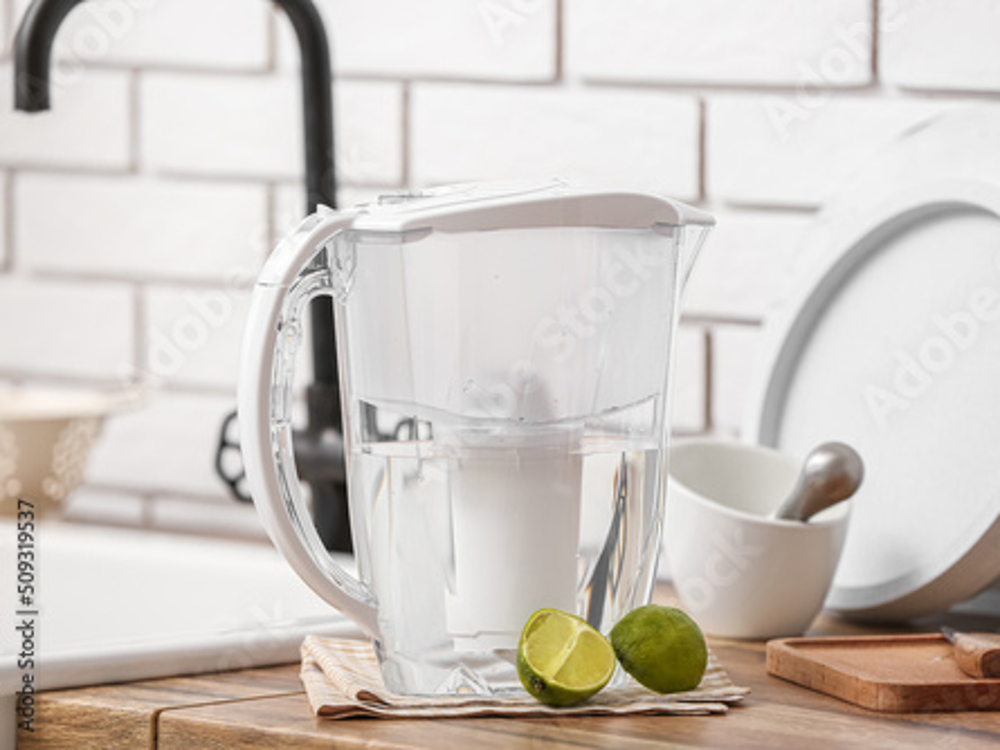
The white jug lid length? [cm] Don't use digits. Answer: Eighteen centimetres.
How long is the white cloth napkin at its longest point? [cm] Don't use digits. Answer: Twenty-three centimetres.
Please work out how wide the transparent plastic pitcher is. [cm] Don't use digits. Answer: Twenty-two centimetres.
